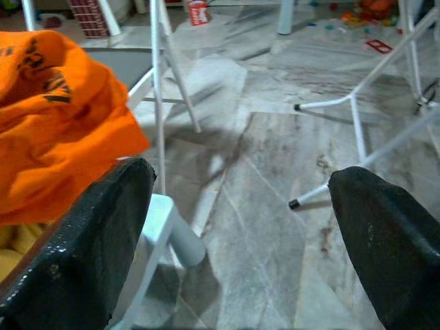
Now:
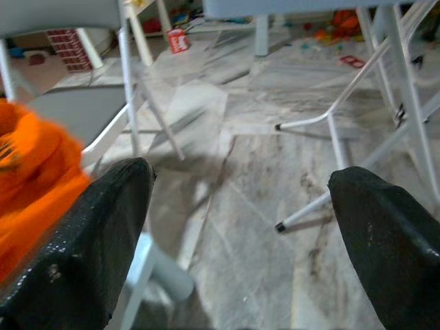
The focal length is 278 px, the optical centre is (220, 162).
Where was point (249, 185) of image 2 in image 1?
[265, 162]
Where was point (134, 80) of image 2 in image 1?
[161, 45]
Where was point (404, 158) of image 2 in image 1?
[424, 147]
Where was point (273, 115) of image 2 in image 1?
[292, 95]
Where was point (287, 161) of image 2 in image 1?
[304, 141]
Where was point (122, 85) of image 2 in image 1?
[150, 49]
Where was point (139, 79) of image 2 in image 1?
[166, 45]
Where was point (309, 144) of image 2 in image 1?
[328, 126]
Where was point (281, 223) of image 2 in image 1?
[294, 200]
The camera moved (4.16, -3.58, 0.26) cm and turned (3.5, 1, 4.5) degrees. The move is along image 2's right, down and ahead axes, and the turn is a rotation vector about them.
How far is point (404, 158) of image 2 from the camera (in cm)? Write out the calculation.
Same point in image 1: (424, 147)
Lens distortion: small
With the camera's turn undone = (424, 147) rotated by (-3.5, -1, -4.5) degrees = (415, 149)
Disparity in x = 415 - 404 = 11 px
Pixels from centre = 415 - 220 = 195 px
Depth = (focal length * move right - pixels from centre * move ahead) / disparity = (278 * 4.16 - 195 * 0.26) / 11 = (1156.48 - 50.7) / 11 = 1105.78 / 11 = 100.5 cm
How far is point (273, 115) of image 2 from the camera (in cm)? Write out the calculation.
Same point in image 1: (292, 95)
Lens distortion: small
With the camera's turn undone = (292, 95) rotated by (-3.5, -1, -4.5) degrees = (281, 108)
Disparity in x = 281 - 273 = 8 px, too small to triangulate
Depth by eye: about 128.8 cm
